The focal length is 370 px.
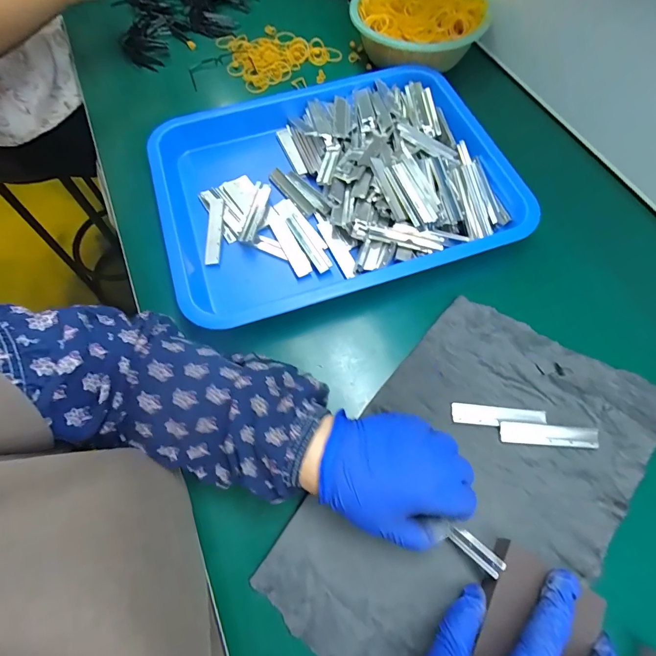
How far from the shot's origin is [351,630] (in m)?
0.270

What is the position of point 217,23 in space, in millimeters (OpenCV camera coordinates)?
(-177, -485, 595)

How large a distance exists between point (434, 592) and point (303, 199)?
40.1cm

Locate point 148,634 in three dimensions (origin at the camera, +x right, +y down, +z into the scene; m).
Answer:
(-0.097, 0.165, 0.201)

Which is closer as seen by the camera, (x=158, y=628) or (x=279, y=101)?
(x=158, y=628)

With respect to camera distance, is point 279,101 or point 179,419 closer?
point 179,419

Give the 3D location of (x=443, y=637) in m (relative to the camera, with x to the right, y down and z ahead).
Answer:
(0.075, 0.202, 0.243)

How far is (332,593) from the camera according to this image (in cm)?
27.9

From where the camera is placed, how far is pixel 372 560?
0.951ft

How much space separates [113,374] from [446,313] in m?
0.294

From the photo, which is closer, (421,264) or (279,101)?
(421,264)

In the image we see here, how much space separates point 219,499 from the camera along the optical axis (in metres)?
0.302

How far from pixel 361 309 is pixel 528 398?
0.575 ft

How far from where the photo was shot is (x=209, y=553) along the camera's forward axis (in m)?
0.288

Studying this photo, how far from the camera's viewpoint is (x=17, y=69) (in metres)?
0.607

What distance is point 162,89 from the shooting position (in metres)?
0.569

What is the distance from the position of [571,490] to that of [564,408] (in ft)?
0.226

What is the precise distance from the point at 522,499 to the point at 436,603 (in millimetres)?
106

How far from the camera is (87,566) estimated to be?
197mm

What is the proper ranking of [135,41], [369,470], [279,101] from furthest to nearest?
[135,41]
[279,101]
[369,470]

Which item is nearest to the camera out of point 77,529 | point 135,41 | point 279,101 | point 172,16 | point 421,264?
point 77,529

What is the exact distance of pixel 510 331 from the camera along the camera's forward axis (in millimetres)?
372

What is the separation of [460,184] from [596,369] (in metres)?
0.231
